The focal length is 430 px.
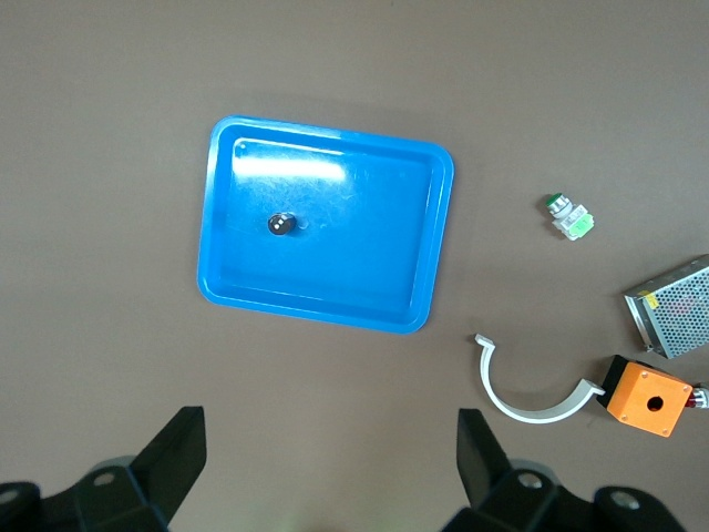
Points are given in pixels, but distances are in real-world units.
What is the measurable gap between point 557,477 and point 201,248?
0.634 meters

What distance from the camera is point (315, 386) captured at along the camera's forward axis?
2.138ft

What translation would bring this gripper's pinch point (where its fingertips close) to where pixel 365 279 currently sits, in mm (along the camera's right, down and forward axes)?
(20, -49, 459)

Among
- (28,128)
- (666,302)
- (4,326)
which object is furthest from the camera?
(4,326)

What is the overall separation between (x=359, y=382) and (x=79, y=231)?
47.7cm

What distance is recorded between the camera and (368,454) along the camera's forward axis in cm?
66.4

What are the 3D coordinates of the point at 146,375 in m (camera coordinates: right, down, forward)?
(-0.328, 0.162, 0.663)

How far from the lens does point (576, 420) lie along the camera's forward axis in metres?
0.640

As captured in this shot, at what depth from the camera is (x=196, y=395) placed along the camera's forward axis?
663 mm

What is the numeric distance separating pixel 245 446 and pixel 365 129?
513 mm

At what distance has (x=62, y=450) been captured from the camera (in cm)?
68.8

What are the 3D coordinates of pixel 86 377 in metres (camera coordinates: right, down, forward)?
(-0.425, 0.167, 0.668)

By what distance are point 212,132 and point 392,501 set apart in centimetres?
61.4

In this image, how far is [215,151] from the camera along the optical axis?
58.3cm

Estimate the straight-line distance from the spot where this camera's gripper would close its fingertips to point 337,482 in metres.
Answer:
0.577

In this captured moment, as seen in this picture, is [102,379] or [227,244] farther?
[102,379]

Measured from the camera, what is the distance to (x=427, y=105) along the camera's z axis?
0.587m

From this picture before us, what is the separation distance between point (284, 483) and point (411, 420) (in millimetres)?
229

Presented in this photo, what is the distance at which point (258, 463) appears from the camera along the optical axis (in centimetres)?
67.5

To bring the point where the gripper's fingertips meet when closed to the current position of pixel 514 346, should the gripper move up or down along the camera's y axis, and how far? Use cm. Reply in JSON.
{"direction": "down", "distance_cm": 4.9}

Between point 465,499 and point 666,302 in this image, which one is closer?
point 666,302

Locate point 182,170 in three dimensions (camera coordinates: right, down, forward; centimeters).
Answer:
(-25.3, -14.5, 61.5)

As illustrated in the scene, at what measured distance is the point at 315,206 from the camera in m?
0.613

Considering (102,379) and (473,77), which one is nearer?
(473,77)

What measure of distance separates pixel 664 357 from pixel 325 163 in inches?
21.45

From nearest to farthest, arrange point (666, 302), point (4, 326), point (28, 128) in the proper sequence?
point (666, 302)
point (28, 128)
point (4, 326)

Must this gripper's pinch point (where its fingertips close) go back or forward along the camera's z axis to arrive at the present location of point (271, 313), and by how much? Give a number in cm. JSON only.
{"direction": "forward", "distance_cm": 44.6}
